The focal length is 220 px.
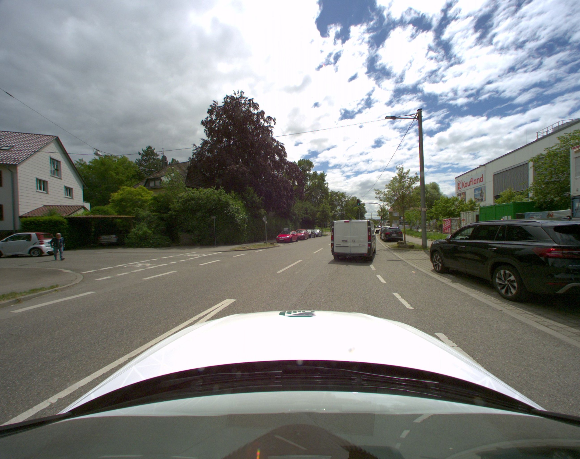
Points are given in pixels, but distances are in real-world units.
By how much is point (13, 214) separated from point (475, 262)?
32149 millimetres

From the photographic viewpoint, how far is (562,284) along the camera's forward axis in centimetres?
361

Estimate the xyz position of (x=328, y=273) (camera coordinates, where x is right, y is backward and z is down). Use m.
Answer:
(1.18, -7.43, 1.51)

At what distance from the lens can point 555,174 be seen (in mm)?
15679

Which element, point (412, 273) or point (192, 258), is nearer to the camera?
point (412, 273)

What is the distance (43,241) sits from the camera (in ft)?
46.1

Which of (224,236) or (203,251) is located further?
(224,236)

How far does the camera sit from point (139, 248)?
60.6ft

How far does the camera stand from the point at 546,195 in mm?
15821

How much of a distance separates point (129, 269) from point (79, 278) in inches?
73.6

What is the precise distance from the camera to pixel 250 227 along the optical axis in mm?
24592

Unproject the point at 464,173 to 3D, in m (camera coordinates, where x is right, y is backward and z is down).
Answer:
(34.60, -43.94, -10.84)

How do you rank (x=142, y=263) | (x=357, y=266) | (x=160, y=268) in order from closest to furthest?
1. (x=357, y=266)
2. (x=160, y=268)
3. (x=142, y=263)

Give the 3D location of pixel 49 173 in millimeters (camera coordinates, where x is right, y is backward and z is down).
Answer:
(-25626, -22707, -5628)

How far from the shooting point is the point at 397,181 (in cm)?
1685

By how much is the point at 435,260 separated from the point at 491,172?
132 feet

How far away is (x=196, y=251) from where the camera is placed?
56.3 feet

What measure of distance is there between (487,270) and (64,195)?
37200 mm

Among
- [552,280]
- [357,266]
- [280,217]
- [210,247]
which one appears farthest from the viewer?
[280,217]

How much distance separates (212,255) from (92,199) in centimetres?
4099

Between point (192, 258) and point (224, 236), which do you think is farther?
point (224, 236)

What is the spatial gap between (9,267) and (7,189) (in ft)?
52.0

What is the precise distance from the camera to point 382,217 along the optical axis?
39706 mm
